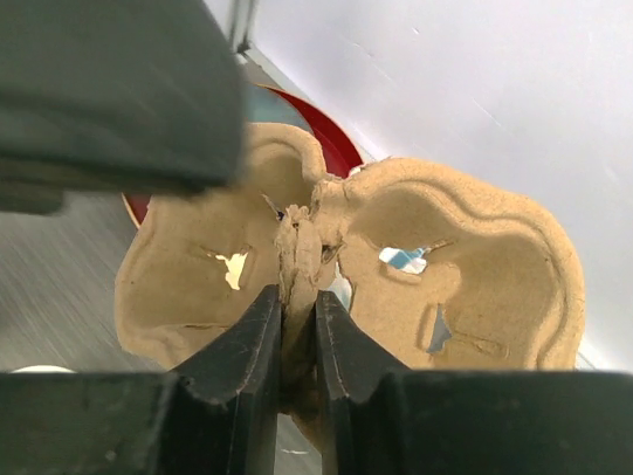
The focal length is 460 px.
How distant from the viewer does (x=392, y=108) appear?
611 mm

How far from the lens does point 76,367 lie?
1.352 ft

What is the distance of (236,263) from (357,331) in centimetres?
11.2

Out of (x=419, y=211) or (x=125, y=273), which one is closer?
(x=419, y=211)

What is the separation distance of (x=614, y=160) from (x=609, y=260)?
12.0 centimetres

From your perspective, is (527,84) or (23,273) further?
(527,84)

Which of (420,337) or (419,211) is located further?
(420,337)

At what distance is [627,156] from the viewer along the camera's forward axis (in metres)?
0.449

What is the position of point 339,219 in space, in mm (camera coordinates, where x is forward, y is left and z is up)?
(138, -7, 5)

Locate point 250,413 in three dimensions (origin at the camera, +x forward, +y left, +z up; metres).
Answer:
(0.066, 0.010, -0.026)

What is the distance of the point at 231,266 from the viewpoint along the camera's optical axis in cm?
20.6

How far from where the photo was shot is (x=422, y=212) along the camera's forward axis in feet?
0.492

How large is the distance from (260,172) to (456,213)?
0.239ft

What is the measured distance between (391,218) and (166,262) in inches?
3.99

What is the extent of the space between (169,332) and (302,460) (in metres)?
0.314

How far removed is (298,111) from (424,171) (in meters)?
0.508

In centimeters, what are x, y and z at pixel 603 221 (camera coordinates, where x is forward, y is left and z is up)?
(49.7, -30.9, 1.7)

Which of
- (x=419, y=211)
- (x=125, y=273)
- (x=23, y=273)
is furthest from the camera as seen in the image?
(x=23, y=273)

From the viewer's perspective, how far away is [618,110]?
435mm

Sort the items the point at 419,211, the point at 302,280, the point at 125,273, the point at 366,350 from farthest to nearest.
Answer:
the point at 125,273, the point at 419,211, the point at 302,280, the point at 366,350

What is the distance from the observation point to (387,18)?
1.792ft

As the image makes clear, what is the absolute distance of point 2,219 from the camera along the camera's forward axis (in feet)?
1.508

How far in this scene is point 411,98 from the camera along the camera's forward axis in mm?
583
